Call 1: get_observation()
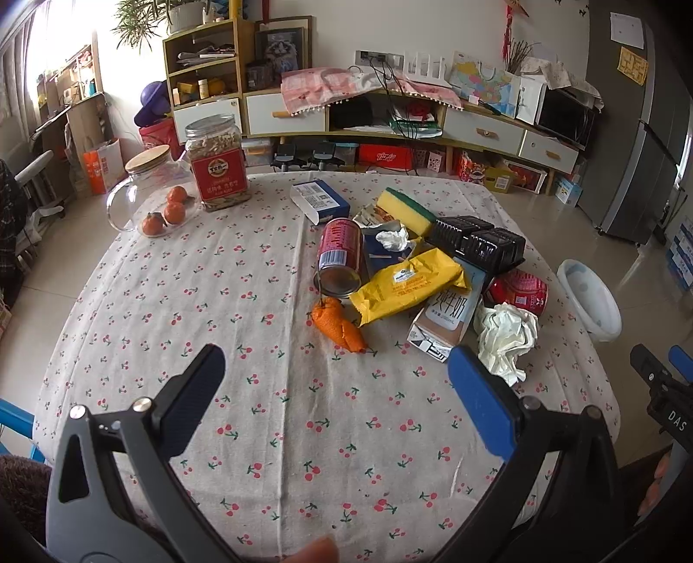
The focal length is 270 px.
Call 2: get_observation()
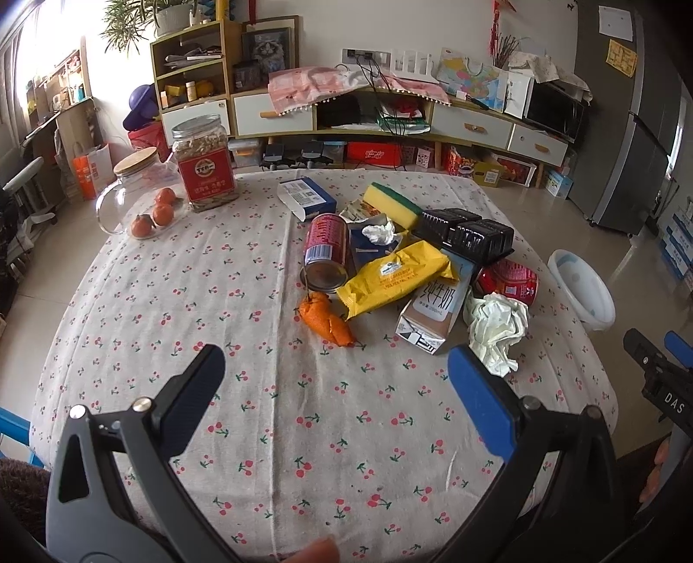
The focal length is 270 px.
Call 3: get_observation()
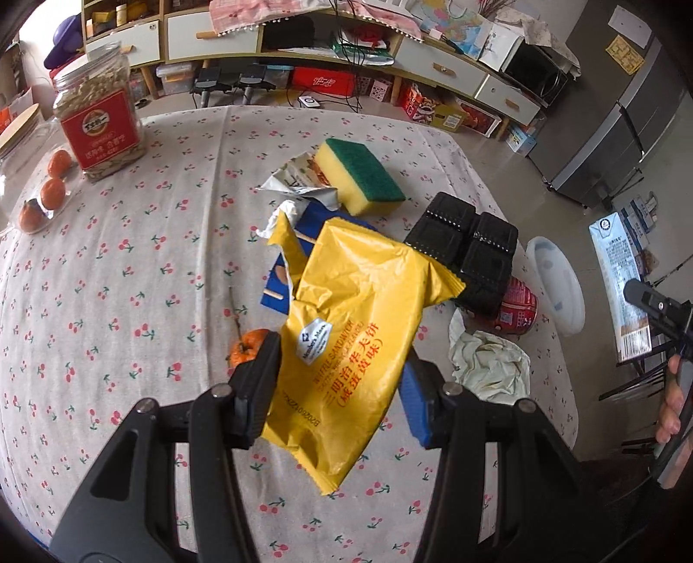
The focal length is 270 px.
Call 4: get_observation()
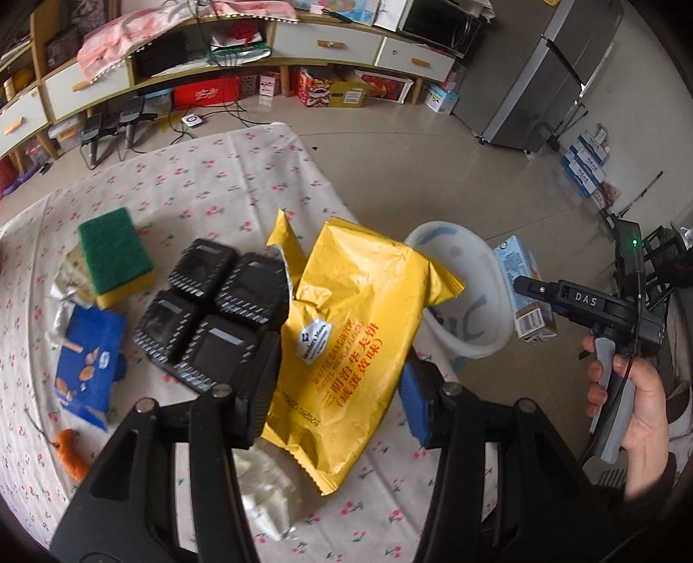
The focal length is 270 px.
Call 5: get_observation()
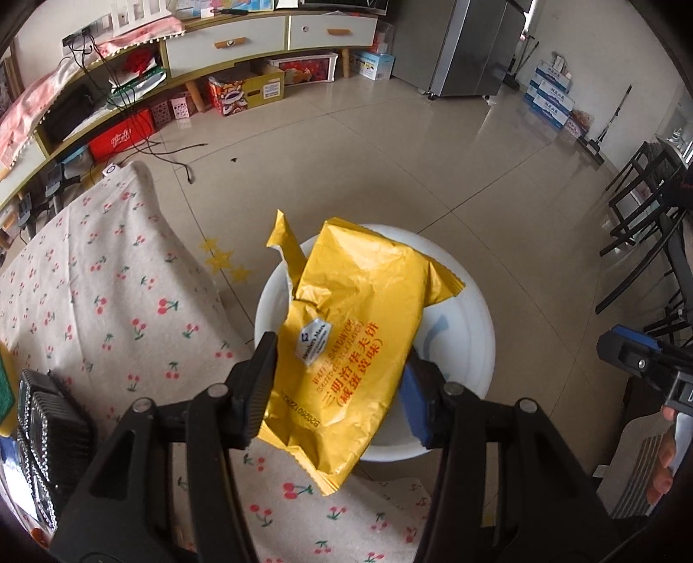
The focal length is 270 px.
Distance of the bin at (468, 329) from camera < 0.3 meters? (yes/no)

Yes

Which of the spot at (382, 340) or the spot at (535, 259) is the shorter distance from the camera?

the spot at (382, 340)

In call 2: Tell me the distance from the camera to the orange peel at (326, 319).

Around 0.247 meters.

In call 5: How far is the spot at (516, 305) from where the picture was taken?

About 0.563 meters from the camera.

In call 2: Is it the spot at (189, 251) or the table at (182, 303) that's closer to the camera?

The table at (182, 303), I think.

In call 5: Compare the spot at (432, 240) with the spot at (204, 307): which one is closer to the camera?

It looks like the spot at (204, 307) is nearer.

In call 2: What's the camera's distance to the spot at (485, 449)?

Somewhere near 0.166 meters.

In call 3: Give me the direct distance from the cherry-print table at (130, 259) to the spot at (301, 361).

I get 0.185 meters.

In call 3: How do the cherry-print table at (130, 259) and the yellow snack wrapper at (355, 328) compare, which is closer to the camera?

The yellow snack wrapper is closest.

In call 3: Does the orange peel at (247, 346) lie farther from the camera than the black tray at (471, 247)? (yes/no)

No

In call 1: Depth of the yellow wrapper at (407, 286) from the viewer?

0.261 meters from the camera.

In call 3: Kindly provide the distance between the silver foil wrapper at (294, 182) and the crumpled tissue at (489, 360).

0.233 meters

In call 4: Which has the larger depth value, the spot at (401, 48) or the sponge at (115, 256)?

It's the spot at (401, 48).

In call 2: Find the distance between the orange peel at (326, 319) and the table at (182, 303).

It comes to 0.170 meters.

